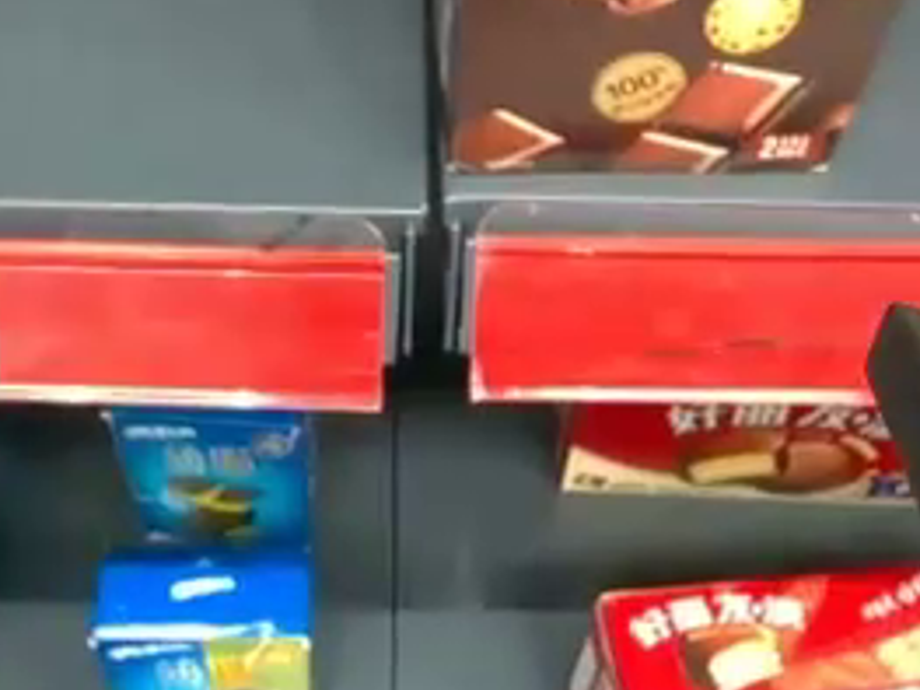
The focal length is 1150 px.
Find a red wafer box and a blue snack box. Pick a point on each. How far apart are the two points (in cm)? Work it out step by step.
Red wafer box: at (809, 670), depth ≈ 49.3 cm
Blue snack box: at (204, 611), depth ≈ 50.0 cm
Offset across the image ≈ 26.4 cm
Depth offset = 50.0 − 49.3 = 0.7 cm
Total distance = √(offset across the image² + depth offset²) = √(26.4² + 0.7²) = 26.4 cm
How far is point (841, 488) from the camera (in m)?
0.640
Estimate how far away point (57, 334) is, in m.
0.268
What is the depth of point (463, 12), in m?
0.227
